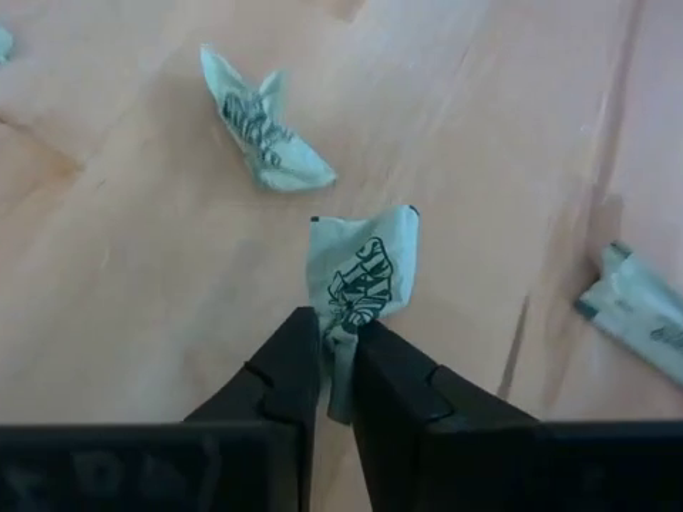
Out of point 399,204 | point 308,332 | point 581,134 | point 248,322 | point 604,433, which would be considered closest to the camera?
point 604,433

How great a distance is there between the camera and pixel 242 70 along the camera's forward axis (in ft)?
0.481

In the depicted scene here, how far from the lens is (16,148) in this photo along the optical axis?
0.120 meters

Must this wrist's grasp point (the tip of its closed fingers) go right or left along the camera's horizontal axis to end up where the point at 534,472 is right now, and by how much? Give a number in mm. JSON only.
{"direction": "right", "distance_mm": 16}

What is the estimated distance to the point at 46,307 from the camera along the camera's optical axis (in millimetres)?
110

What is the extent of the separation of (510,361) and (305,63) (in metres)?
0.112

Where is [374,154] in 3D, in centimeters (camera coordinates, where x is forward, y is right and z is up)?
(14.8, 1.0, 3.2)

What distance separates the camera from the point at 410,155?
151 millimetres

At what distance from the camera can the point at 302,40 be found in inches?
6.15

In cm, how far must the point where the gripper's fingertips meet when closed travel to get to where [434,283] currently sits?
4.0

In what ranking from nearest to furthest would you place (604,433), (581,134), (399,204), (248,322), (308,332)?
(604,433), (308,332), (248,322), (399,204), (581,134)

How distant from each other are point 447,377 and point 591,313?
92 mm

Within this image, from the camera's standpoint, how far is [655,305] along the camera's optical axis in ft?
0.473

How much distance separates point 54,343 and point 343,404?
72 mm

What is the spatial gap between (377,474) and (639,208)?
0.137m

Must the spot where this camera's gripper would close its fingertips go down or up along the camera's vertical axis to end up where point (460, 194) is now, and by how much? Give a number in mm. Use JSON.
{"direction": "up", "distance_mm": 37}

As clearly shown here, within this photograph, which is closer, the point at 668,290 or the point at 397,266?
the point at 397,266

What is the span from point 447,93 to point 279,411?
0.135m

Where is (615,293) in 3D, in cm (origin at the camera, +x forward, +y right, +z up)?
(14.4, 8.0, -1.1)

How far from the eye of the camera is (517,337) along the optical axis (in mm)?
138

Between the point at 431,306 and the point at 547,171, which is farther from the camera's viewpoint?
the point at 547,171

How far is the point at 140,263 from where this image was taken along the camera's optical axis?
0.119m

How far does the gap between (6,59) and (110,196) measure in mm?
56

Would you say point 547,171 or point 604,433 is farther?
point 547,171

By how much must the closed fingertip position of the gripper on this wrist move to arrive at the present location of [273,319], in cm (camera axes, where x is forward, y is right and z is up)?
(1.3, -1.8, 0.1)

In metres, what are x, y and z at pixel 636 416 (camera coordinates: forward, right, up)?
(0.139, 0.083, -0.045)

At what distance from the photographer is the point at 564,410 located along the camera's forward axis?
135 millimetres
